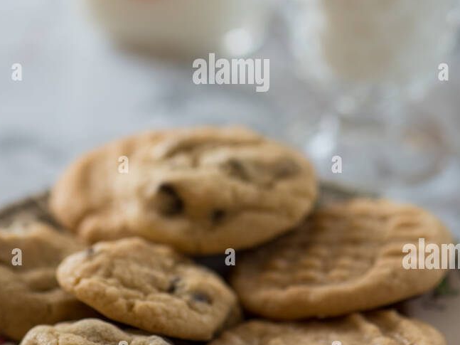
- Which has the larger distance to the camera, pixel (330,279) or pixel (153,85)? Tell me briefly.
- Farther: pixel (153,85)
- Depth reading at the cookie near (186,190), in cm? Tell me briefly.
- About 48.2 cm.
- Please report the distance between the lens and pixel (284,244). Report lengths in cm. Answer in a sentence.
- The depth is 48.9 cm.
